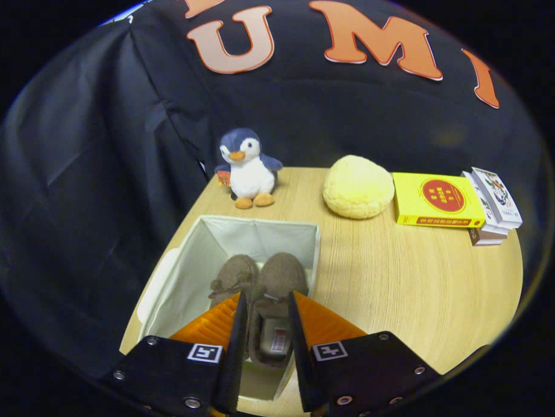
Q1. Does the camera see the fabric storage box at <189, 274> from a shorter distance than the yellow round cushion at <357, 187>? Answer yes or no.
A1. yes

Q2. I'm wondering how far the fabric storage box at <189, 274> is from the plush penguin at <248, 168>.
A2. 314 millimeters

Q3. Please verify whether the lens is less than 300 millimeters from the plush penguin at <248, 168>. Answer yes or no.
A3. no

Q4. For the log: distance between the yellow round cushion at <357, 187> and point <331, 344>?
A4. 368 millimeters

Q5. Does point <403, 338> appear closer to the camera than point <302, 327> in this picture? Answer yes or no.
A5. no

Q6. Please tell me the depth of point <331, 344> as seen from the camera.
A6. 64 millimeters

